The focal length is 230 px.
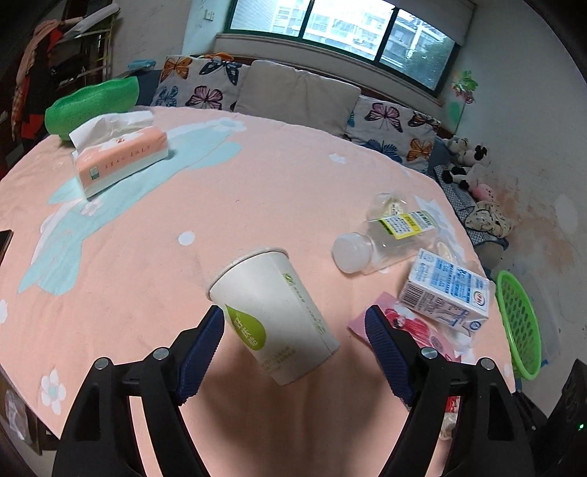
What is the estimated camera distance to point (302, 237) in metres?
0.264

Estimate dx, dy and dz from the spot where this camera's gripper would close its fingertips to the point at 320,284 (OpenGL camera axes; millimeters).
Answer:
(29, -1, -96)

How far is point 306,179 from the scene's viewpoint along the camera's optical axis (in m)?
0.352

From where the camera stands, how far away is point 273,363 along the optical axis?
128mm

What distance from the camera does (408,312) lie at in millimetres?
204

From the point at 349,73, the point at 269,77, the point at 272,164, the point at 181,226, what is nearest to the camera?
the point at 181,226

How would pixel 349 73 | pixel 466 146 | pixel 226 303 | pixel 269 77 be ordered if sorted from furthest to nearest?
1. pixel 349 73
2. pixel 466 146
3. pixel 269 77
4. pixel 226 303

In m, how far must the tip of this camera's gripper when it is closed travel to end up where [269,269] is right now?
0.029

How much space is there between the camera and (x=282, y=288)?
0.138 metres

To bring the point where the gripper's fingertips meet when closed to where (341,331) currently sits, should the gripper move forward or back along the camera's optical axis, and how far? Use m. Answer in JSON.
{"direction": "forward", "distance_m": 0.066}

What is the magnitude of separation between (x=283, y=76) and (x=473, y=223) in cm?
121.1

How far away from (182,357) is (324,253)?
0.673 ft

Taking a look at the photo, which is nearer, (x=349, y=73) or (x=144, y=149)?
(x=144, y=149)

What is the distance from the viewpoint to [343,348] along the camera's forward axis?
186 mm

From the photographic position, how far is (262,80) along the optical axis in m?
0.908

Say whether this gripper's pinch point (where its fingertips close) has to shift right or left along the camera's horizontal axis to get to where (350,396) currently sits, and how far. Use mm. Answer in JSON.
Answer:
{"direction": "right", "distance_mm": 49}

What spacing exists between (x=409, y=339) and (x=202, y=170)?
334mm

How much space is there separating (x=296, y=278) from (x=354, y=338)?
0.094 m

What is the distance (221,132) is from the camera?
1.331 feet

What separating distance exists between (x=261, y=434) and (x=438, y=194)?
0.625 m

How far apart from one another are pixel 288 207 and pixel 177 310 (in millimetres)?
188

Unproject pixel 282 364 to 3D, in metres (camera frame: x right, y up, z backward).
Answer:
(-0.006, -0.071, -0.127)

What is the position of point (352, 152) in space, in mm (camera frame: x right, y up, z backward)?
(144, 234, -494)

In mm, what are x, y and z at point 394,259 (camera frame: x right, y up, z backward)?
(127, -13, -263)

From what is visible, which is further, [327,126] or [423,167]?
[423,167]

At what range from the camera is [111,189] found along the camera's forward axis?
0.241 m

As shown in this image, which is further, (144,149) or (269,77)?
(269,77)
